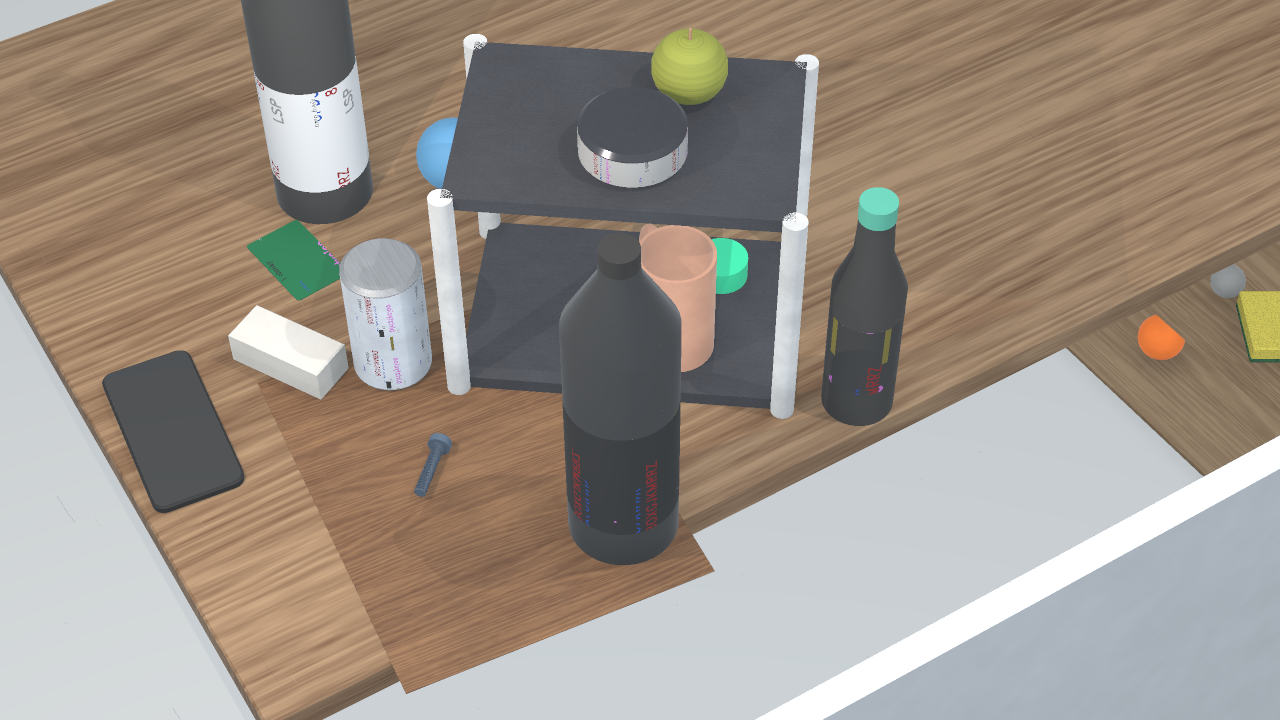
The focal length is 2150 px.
The depth of the block @ (288, 352) is 6 ft.
In this image, the depth of the can @ (632, 137) is roughly 5 ft.
From where the picture was taken, the card @ (296, 259) is about 6 ft away.
In this image, the depth of the point at (539, 317) is roughly 6 ft.
The estimated depth of the mug @ (695, 287) from the camera is 6 ft.
Looking at the point at (682, 370) and the point at (605, 414), the one further back is the point at (682, 370).
